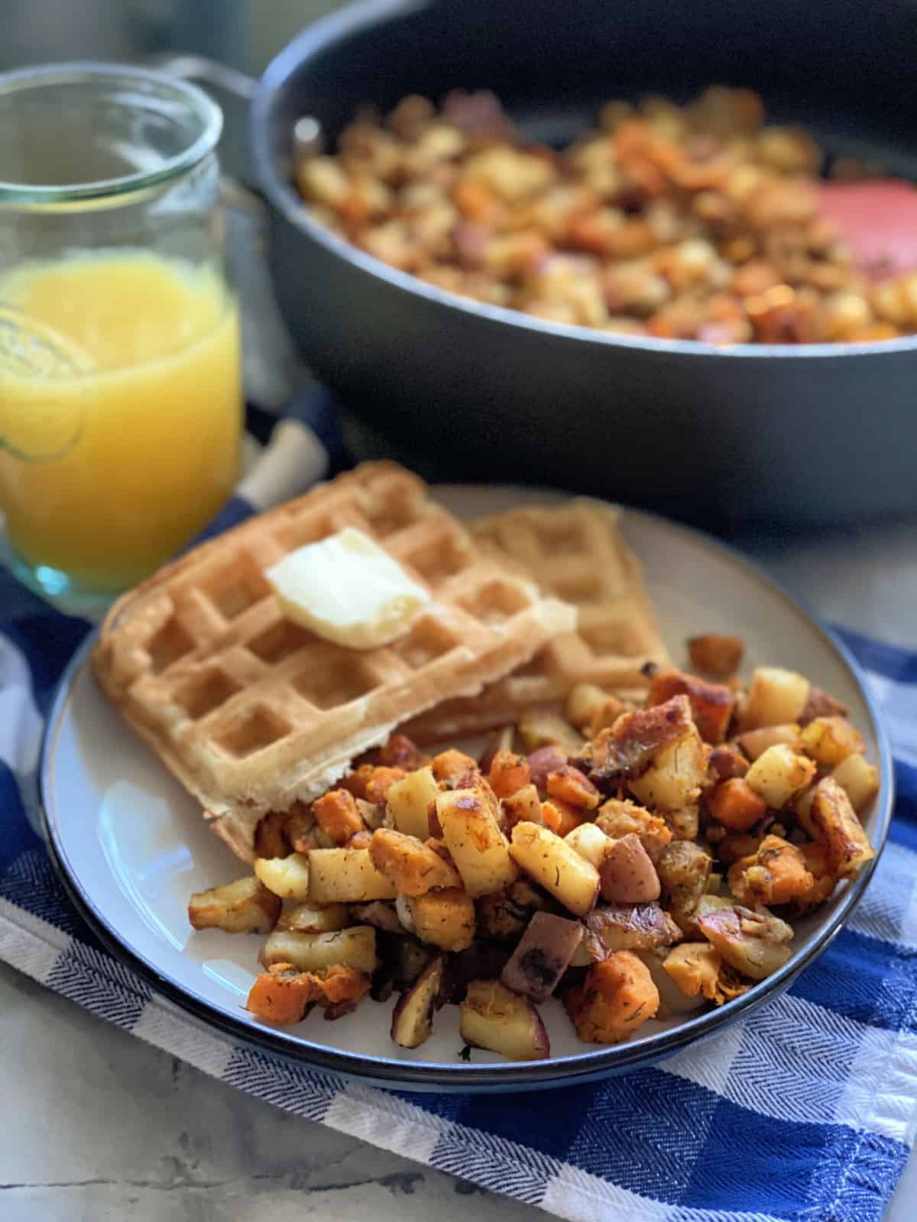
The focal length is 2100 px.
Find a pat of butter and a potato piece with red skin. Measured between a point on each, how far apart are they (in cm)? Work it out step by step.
Pat of butter: pixel (348, 590), depth ≈ 67.8 cm
Potato piece with red skin: pixel (840, 830), depth ≈ 60.4 cm
Difference across the image ≈ 16.1 cm
Depth difference = 67.8 − 60.4 = 7.4 cm
Distance = √(difference across the image² + depth difference²) = √(16.1² + 7.4²) = 17.7 cm
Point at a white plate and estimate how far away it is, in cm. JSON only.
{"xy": [176, 853], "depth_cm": 64.3}
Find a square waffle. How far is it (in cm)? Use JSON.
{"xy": [295, 680], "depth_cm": 68.2}
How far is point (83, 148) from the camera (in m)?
0.77
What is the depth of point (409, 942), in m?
0.59
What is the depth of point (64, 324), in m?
0.71
